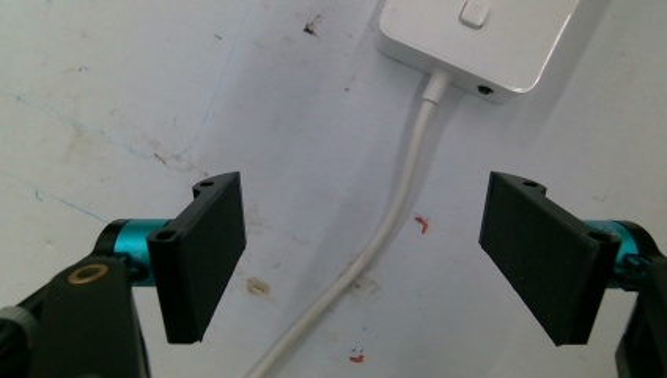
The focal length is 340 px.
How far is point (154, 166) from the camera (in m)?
0.224
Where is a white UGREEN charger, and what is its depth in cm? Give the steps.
Pixel: (486, 40)
Endpoints: (381, 51), (552, 51)
Span in the image = 552 - 381 = 171 px
Real span: about 8.6 cm
Distance = focal length * real span / span in the image = 340 * 8.6 / 171 = 17.1 cm
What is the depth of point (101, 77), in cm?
22.3
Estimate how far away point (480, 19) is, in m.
0.167
